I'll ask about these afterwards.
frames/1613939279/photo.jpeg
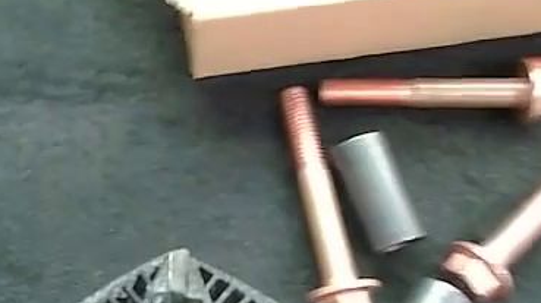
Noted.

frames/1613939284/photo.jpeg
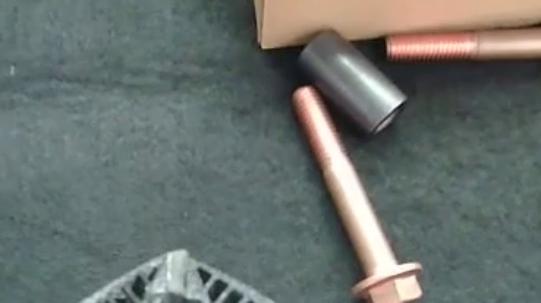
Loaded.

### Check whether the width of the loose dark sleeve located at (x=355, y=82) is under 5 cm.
yep

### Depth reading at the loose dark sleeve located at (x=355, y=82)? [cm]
21.7

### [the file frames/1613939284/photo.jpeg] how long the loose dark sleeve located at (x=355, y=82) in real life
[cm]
3.9

